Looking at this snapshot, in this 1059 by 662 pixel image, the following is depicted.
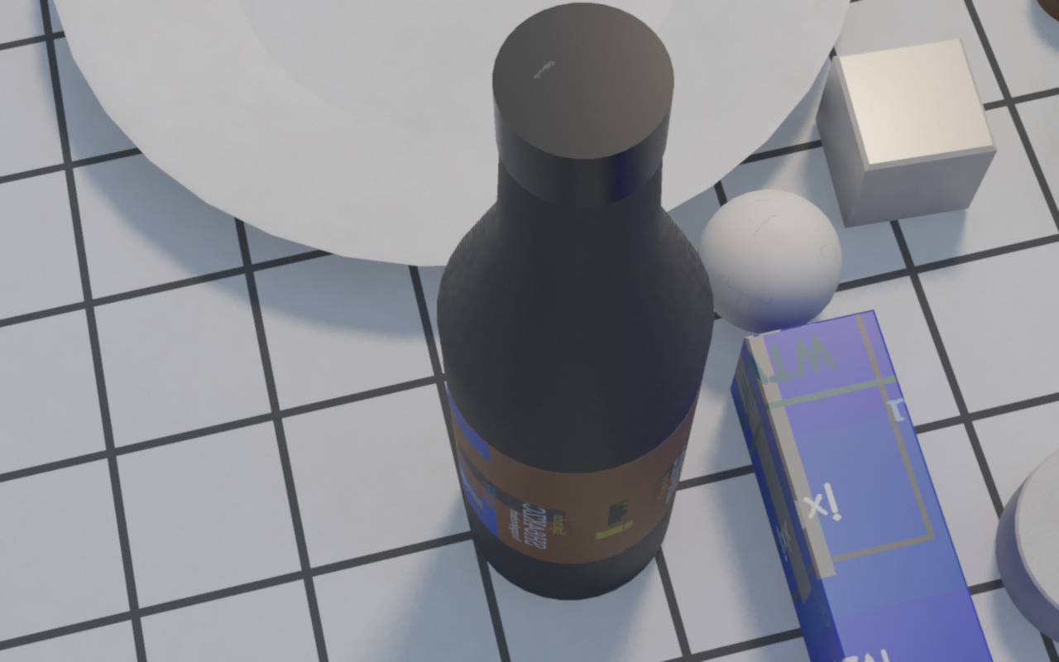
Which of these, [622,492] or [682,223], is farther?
[682,223]

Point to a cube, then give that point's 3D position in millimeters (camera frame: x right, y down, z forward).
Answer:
(903, 131), at (110, -58, 487)

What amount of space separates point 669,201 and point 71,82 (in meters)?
0.202

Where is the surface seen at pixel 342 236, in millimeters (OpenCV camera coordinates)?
(-56, -28, 495)

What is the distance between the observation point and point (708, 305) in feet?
1.159

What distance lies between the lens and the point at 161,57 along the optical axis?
529mm

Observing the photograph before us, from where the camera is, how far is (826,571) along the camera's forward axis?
17.07 inches

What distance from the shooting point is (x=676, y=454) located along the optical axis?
1.293ft

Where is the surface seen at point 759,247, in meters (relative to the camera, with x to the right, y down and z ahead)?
(0.065, -0.024, 0.471)

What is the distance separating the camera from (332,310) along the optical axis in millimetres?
510

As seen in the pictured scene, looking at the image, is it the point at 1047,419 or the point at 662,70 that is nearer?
the point at 662,70

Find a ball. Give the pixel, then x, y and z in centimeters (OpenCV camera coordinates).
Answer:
(770, 261), at (6.8, -2.0, 47.0)

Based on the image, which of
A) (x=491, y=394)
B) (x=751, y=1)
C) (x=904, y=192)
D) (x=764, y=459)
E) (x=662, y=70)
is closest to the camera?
(x=662, y=70)

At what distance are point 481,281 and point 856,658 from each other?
162mm

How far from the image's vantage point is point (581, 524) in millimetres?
404

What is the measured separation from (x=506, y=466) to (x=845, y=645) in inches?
4.38

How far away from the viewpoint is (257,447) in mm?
493

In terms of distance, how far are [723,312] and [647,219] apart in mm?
189

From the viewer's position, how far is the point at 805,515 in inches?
17.30
